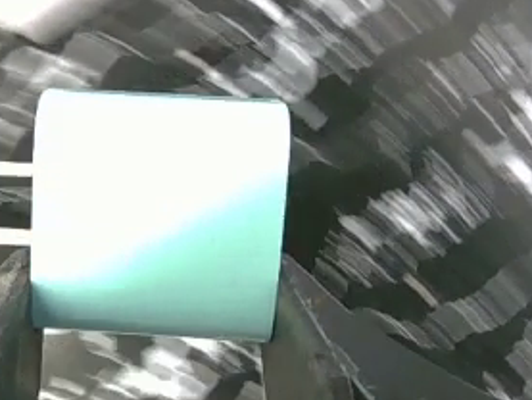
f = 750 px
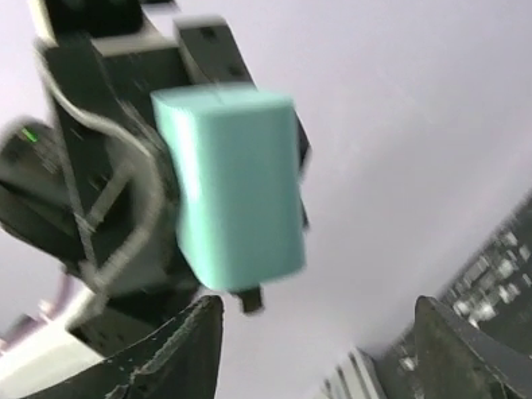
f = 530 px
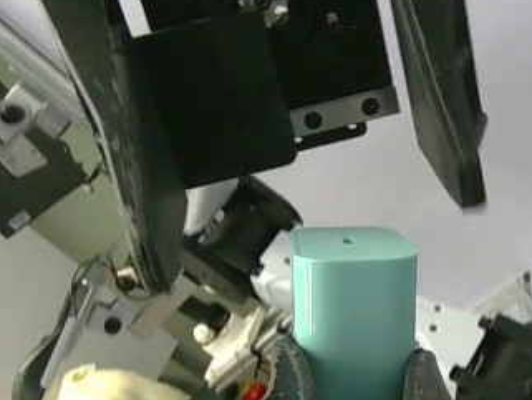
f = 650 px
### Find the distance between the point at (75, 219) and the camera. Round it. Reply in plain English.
Its depth is about 237 centimeters.

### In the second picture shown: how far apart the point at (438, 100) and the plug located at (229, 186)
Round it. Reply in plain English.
I'd say 66 centimeters.

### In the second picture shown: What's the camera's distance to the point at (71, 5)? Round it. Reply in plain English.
The depth is 24 centimeters.

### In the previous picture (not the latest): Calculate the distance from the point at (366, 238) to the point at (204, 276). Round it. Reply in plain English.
It comes to 65 centimeters.

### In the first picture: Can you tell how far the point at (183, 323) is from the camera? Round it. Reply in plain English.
Depth: 12 centimeters.

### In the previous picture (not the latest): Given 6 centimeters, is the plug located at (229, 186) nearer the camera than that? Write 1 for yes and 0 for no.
0

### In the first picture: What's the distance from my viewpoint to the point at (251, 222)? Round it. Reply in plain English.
It's about 12 centimeters away.

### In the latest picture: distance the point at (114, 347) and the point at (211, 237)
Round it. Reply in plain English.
~215 centimeters

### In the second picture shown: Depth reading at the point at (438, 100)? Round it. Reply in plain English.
71 centimeters or so.

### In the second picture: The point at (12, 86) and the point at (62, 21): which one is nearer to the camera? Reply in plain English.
The point at (62, 21) sits closer.

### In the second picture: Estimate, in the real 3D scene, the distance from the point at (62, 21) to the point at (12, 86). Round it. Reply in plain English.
They're about 49 centimeters apart.

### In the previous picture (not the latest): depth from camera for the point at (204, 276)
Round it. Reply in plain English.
That's 12 centimeters.

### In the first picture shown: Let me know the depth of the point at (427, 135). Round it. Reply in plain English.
38 centimeters from the camera.

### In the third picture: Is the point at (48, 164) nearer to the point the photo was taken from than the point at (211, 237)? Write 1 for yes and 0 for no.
0

